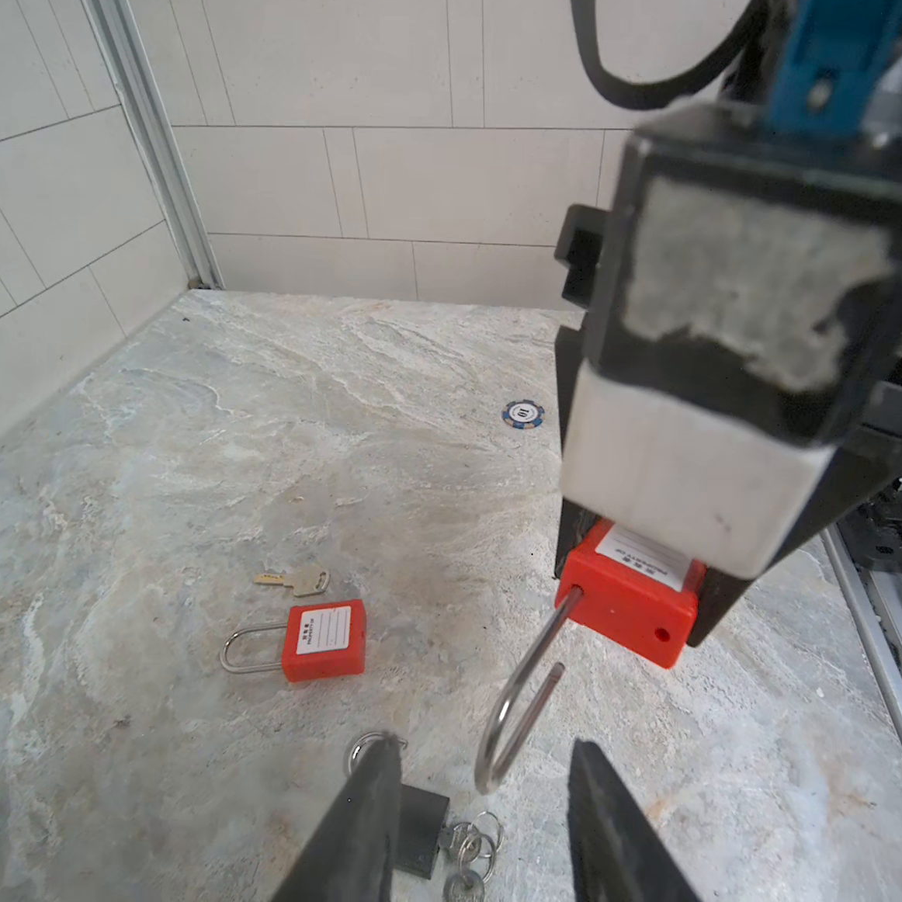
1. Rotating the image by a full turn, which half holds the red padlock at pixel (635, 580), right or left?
right
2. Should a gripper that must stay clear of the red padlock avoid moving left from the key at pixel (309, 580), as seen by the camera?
no
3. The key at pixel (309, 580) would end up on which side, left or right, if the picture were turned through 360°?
left
